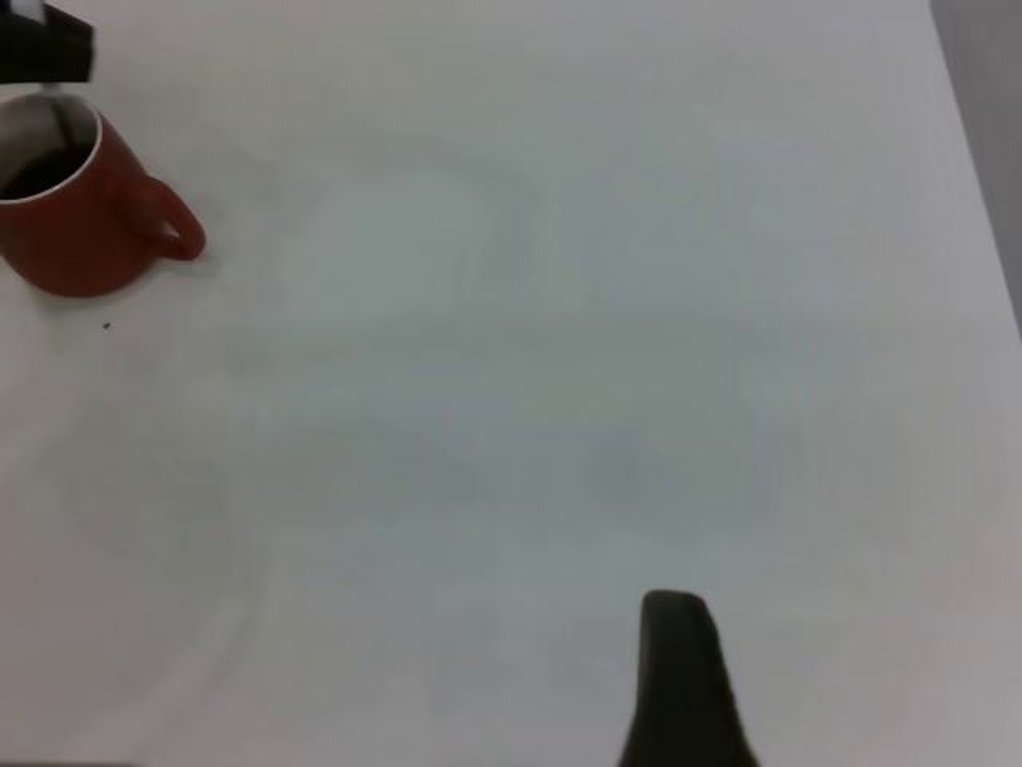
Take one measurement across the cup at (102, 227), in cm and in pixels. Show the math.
Actual span ≈ 10.5 cm
Edge pixels: (102, 115), (102, 294)
Span in the image = 294 - 115 = 179 px
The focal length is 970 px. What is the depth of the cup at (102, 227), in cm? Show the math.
Distance from the camera = focal length × actual span / span in the image = 970 × 10.5 / 179 = 56.9 cm
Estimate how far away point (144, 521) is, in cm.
50.7
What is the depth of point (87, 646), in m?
0.475
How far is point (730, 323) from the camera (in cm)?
55.8
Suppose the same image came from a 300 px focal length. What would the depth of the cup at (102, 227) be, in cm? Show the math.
Distance from the camera = focal length × actual span / span in the image = 300 × 10.5 / 179 = 17.6 cm
